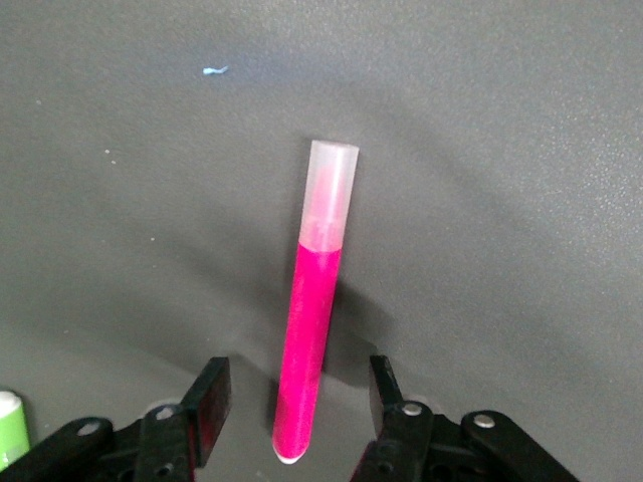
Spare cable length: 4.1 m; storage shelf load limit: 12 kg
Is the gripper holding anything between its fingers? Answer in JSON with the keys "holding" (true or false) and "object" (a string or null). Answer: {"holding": false, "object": null}
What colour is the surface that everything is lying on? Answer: The surface is grey.
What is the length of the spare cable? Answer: 4.1 m
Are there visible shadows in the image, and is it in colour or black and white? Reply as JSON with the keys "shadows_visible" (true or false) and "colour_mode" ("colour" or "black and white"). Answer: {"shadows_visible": true, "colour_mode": "colour"}
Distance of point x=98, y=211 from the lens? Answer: It's about 14.6 cm away.
